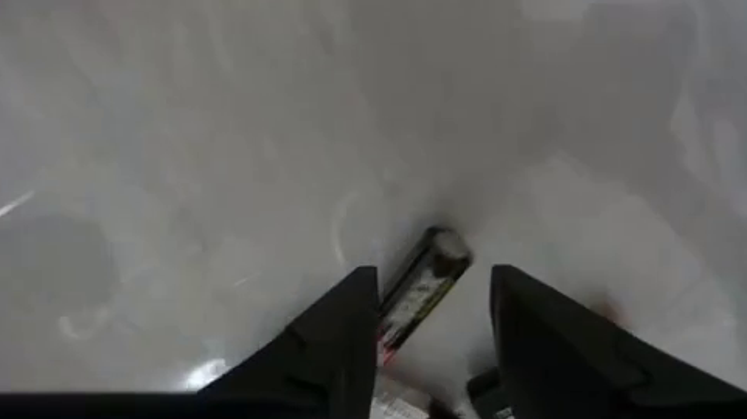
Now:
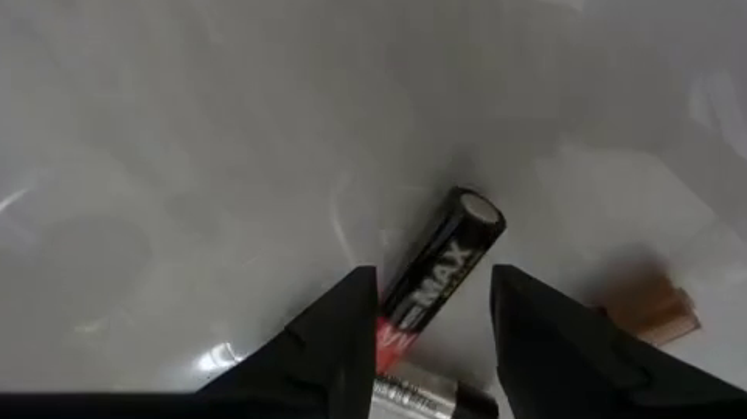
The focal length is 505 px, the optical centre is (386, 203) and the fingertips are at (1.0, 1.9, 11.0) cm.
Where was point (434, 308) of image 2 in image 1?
[410, 327]
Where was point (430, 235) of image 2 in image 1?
[407, 267]
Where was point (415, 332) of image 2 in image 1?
[393, 348]
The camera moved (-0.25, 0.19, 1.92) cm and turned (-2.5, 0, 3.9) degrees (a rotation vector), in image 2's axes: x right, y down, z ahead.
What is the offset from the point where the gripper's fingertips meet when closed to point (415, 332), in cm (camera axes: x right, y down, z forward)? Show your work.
Match in image 1: (393, 348)
Lens distortion: small
With the camera's turn undone = (393, 348) rotated by (2.5, 0, -3.9) degrees = (402, 324)
Shift in x = 402 - 415 = -13 px
Pixels from centre = 402 - 386 = 16 px
Depth = (focal length * move right - pixels from centre * move ahead) / shift = (505 * (-0.25) - 16 * 1.92) / (-13) = (-126.25 - 30.72) / (-13) = -156.97 / (-13) = 12.1 cm
Right of the camera = (x - centre x) * depth / focal length = (415 - 386) * 12.1 / 505 = 0.7 cm
Down from the camera = (y - centre y) * depth / focal length = (332 - 203) * 12.1 / 505 = 3.1 cm
From the fingertips = (right, down, depth) - fingertips = (0.7, 3.1, 12.1) - (1.0, 1.9, 11.0) = (-0.3, 1.2, 1.1) cm
Would closing now pinch that exact spot? maybe
